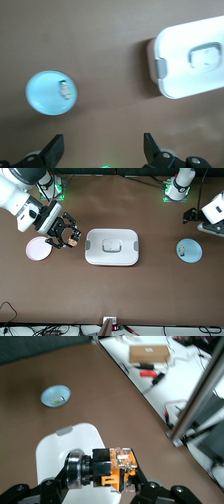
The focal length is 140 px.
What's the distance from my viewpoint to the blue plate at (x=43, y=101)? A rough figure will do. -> The depth is 22 inches.
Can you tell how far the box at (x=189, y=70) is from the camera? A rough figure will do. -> It's about 18 inches away.
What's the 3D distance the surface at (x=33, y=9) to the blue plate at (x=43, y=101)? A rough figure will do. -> Just about 13 inches.
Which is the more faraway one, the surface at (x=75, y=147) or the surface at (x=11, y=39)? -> Probably the surface at (x=75, y=147).
